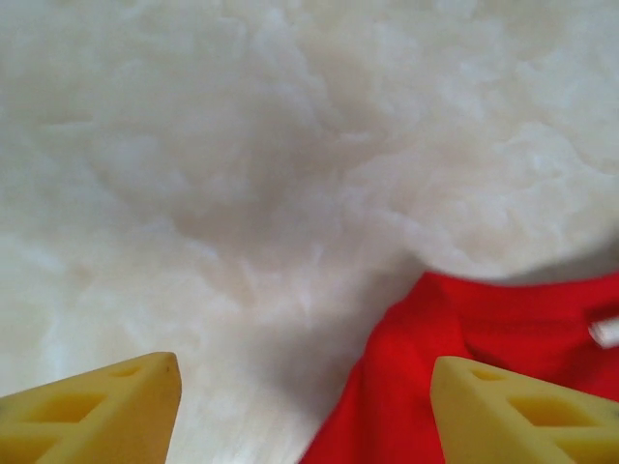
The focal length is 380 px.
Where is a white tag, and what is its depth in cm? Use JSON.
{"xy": [604, 331], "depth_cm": 15.8}
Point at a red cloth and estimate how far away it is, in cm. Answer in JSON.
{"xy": [529, 331], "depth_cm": 15.9}
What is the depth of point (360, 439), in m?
0.139
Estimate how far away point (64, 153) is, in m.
0.167
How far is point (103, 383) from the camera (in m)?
0.075
